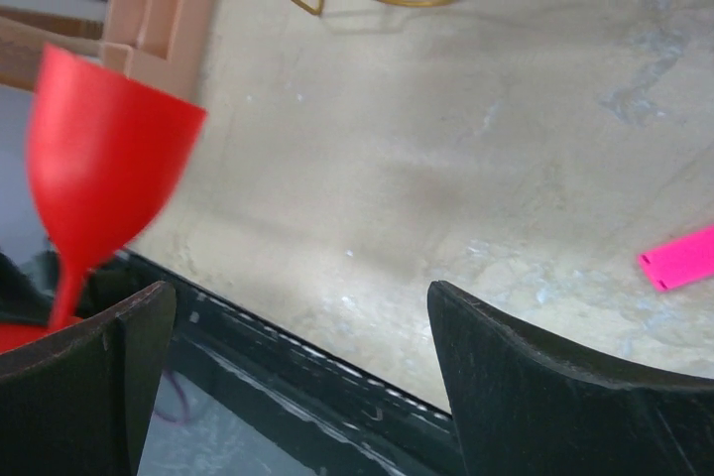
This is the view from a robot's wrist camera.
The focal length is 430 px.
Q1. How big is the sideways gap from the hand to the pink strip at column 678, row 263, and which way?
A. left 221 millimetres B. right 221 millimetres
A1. B.

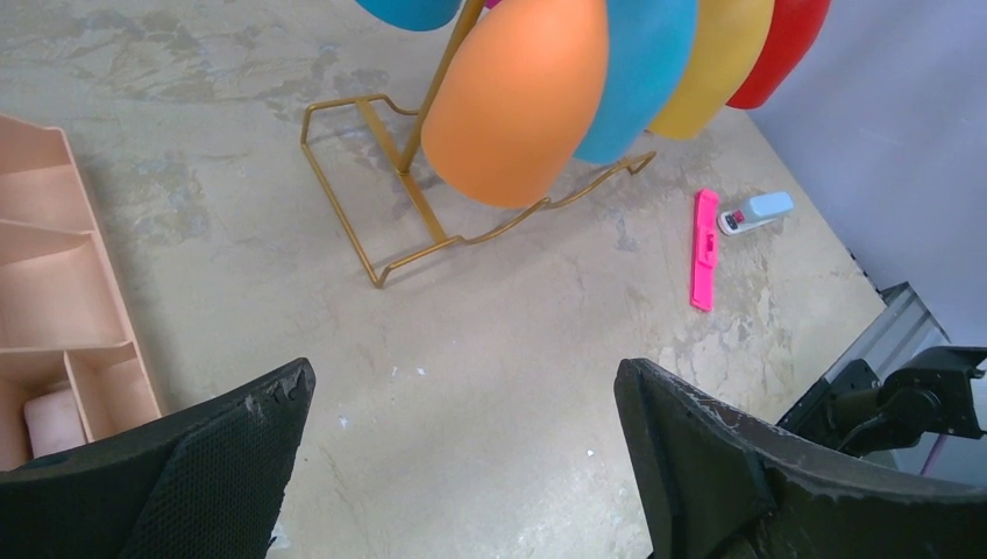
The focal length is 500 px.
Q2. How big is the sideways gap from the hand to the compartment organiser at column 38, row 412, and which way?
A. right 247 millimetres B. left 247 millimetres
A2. B.

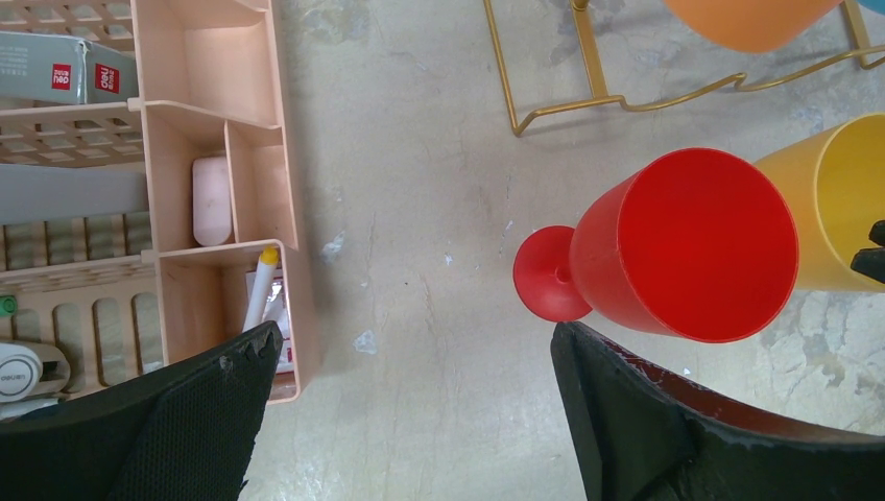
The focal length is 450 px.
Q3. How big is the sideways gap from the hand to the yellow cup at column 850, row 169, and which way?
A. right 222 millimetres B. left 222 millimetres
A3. A.

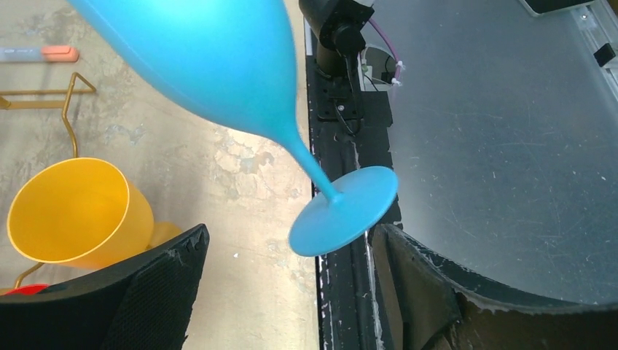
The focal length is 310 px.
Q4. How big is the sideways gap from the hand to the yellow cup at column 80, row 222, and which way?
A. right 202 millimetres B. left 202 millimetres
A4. B.

